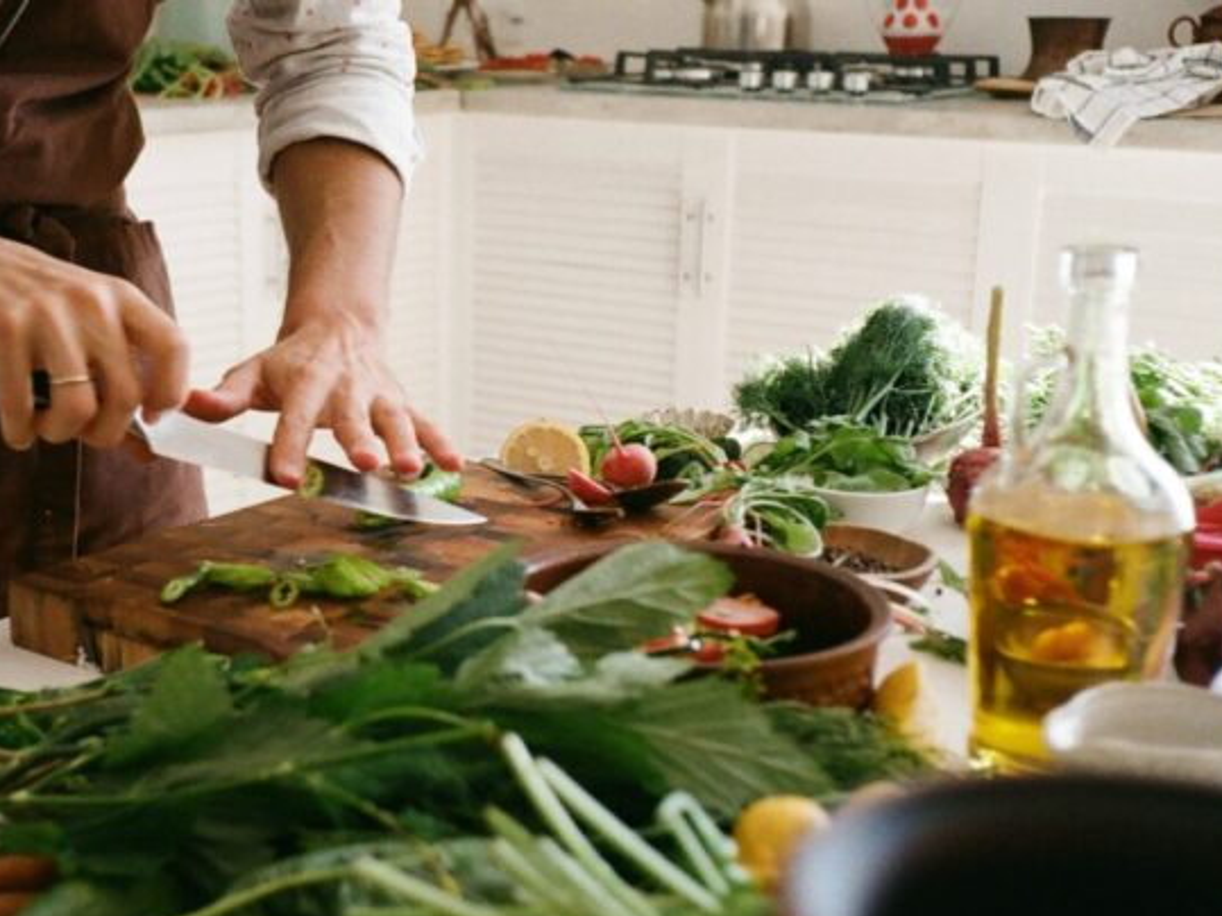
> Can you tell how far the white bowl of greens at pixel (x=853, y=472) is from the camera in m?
From the look of it, the white bowl of greens at pixel (x=853, y=472) is 1.84 m from the camera.
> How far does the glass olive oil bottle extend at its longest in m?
The longest visible dimension of the glass olive oil bottle is 0.24 m.
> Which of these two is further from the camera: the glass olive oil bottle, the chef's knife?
Depth comparison of the glass olive oil bottle and the chef's knife: the farther is the chef's knife.
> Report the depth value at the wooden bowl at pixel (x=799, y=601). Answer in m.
The z-distance from the camera to the wooden bowl at pixel (x=799, y=601) is 1.41 m.
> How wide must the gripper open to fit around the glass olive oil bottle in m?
The true width of the glass olive oil bottle is 0.10 m.
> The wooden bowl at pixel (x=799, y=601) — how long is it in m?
The overall length of the wooden bowl at pixel (x=799, y=601) works out to 0.17 m.
